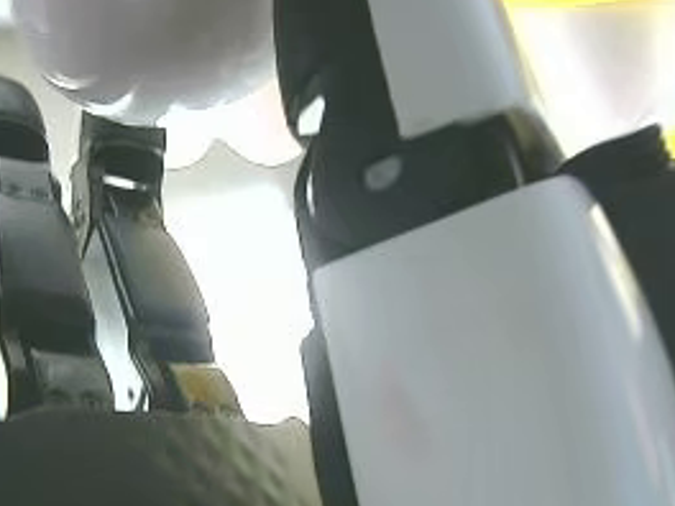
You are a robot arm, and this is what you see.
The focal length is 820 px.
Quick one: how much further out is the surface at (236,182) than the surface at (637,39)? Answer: 282 millimeters
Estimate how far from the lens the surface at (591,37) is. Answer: 181 millimeters
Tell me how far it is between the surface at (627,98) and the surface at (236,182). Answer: 298 millimeters
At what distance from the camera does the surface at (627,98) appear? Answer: 191 millimeters
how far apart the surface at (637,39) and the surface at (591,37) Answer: 10 millimeters
